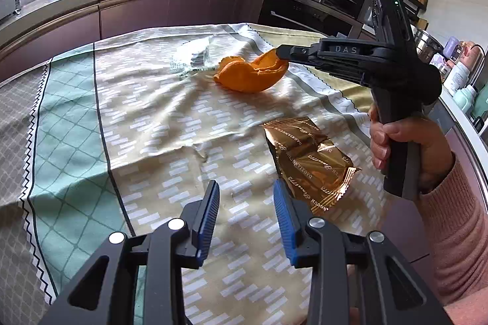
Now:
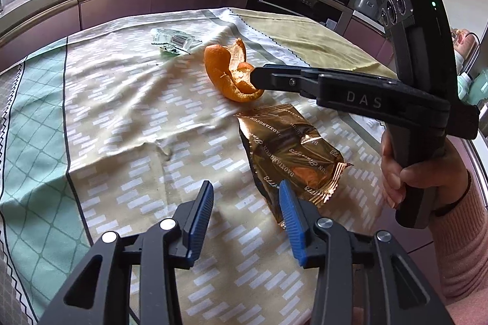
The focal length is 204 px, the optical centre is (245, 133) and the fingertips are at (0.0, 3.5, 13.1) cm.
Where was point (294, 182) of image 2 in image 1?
[312, 182]
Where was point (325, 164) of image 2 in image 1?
[338, 168]
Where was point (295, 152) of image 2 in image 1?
[313, 158]
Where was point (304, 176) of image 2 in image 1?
[321, 178]
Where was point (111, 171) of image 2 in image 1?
[152, 170]
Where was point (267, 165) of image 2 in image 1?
[290, 168]
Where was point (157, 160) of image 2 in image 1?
[195, 161]
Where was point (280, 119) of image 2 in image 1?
[300, 129]
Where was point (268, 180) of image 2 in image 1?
[291, 180]
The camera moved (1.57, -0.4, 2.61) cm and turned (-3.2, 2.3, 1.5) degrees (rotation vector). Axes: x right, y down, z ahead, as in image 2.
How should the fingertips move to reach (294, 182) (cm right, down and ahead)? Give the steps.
In image 1: (312, 182)
Lens distortion: too large to triangulate
Depth: about 14.0 cm
Right of the camera = (x - centre x) * depth / focal length = (294 - 245) * 14.0 / 204 = 3.4 cm
Down from the camera = (y - centre y) * depth / focal length = (182 - 133) * 14.0 / 204 = 3.4 cm
Offset = (right, down, depth) - fingertips = (3.4, 3.4, 14.0) - (0.0, 3.5, 13.1) = (3.4, -0.1, 0.9) cm
Between the fingers? maybe
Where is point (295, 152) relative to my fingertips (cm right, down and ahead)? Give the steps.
In image 1: (313, 158)
Lens distortion: small
Without the rotation = (313, 158) rotated by (3.2, -2.3, -1.5) degrees = (304, 145)
Shift in x = 304 - 295 = 9 px, too small to triangulate
Depth: about 15.3 cm
Right of the camera = (x - centre x) * depth / focal length = (295 - 245) * 15.3 / 204 = 3.8 cm
Down from the camera = (y - centre y) * depth / focal length = (152 - 133) * 15.3 / 204 = 1.4 cm
Offset = (right, down, depth) - fingertips = (3.8, 1.4, 15.3) - (0.0, 3.5, 13.1) = (3.8, -2.1, 2.2) cm
Between the fingers? no
